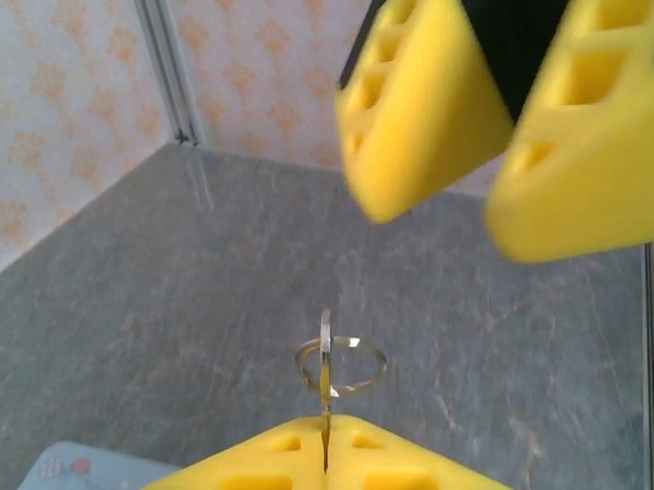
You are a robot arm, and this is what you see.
From this vantage point, how far off is the spot at pixel (41, 394), in cm? Digits only.

46.9

I'd like to know which is nearer the camera: the spot at pixel (572, 82) or the spot at pixel (74, 273).

spot at pixel (572, 82)

Find the real distance, not the image one, between the spot at pixel (41, 394) and the spot at pixel (10, 482). (Unit: cm) Digits only.

8.6

The spot at pixel (120, 475) or the spot at pixel (175, 372): which one is farther away from the camera?

spot at pixel (175, 372)

